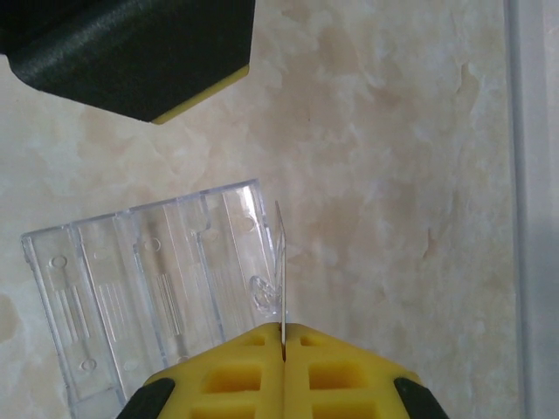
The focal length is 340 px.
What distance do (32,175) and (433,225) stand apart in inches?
11.61

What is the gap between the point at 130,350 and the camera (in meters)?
0.204

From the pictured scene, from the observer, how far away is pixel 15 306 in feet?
0.596

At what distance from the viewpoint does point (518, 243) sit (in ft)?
1.149

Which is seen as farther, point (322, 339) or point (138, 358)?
point (138, 358)

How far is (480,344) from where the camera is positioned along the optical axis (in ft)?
1.063

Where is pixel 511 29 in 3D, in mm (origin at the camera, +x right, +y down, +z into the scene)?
(238, -189, 349)

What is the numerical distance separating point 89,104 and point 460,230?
0.316 meters

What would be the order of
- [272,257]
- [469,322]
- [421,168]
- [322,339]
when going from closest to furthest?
[322,339]
[272,257]
[421,168]
[469,322]

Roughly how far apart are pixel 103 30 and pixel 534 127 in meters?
0.416

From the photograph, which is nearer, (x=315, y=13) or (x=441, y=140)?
(x=315, y=13)

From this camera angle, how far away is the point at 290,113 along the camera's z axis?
0.808 feet

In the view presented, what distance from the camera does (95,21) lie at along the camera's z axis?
0.236 ft

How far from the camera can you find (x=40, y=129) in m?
0.187

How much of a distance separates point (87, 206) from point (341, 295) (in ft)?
0.600

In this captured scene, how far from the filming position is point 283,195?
24.4 centimetres

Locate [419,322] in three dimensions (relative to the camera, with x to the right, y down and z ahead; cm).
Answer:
(12.0, 9.4, 29.4)

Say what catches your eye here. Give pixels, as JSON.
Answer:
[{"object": "see-through card", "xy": [279, 253]}]
